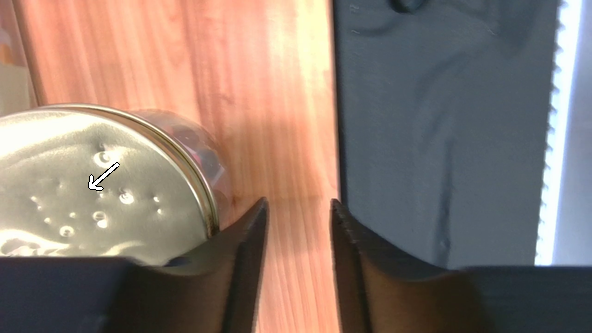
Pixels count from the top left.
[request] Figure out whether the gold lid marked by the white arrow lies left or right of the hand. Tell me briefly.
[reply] Left, no doubt.
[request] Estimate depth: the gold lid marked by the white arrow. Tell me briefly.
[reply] About 9.7 cm.
